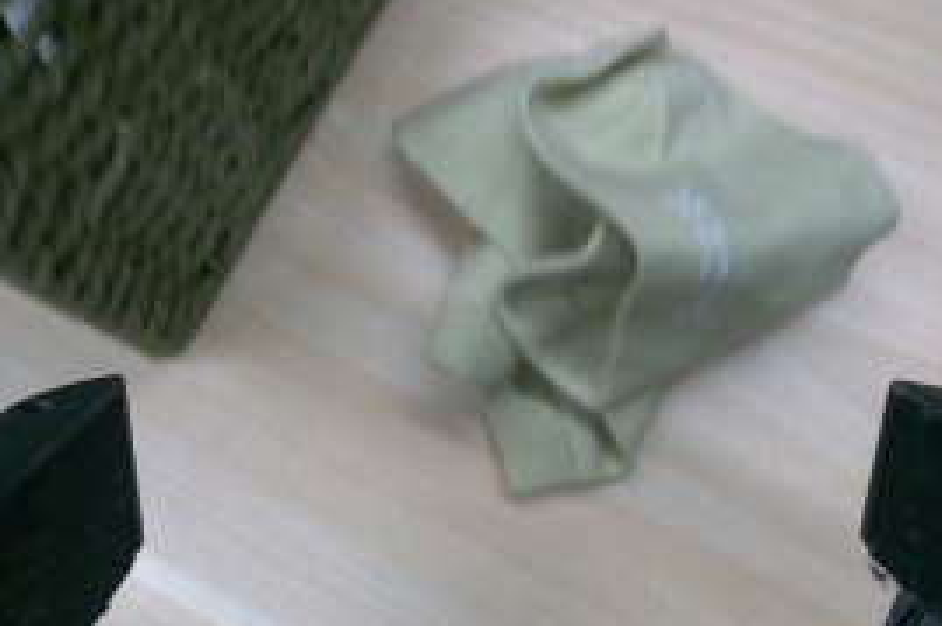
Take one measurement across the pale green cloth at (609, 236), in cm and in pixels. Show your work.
Actual size ~ 11.7 cm
Endpoints: (431, 347), (788, 125)
Size in pixels = sqrt((788 - 431)**2 + (347 - 125)**2) = 420 px
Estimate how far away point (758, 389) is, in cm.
20.4
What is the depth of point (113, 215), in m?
0.160
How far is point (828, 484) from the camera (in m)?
0.198
